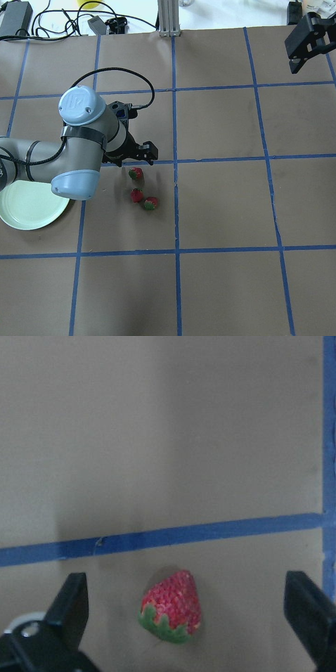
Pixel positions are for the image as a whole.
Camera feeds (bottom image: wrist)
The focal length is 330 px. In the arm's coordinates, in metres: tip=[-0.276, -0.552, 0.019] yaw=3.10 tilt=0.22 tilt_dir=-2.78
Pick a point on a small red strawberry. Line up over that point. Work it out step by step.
Small red strawberry: pixel (171, 605)
Where the gripper would land: (176, 569)
Offset right in the picture ~ -0.006 m
Offset up in the picture ~ -0.012 m
Picture right, in the arm's axes = (cos(yaw), sin(yaw)) = (cos(3.10), sin(3.10)) = (-0.999, 0.042)
Picture up, in the arm's axes = (-sin(yaw), cos(yaw)) = (-0.042, -0.999)
Move = offset right * picture right + offset up * picture up = -0.006 * (-0.999, 0.042) + (-0.012) * (-0.042, -0.999) = (0.006, 0.012) m
New position = tip + move = (-0.276, -0.552) + (0.006, 0.012) = (-0.270, -0.540) m
Length of the move = sqrt(0.006**2 + 0.012**2) = 0.013 m
Already lined up (within 0.02 m)? 0.013 < 0.02, so yes
